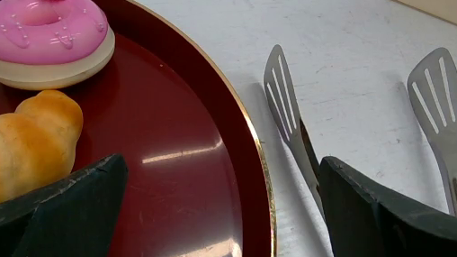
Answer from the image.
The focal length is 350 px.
If the croissant had to be moved to sit on the centre marker, should it go right or left?
right
If the robot grabbed at the view's centre and missed the pink-topped cake, which way should the next attempt move, right or left?
left
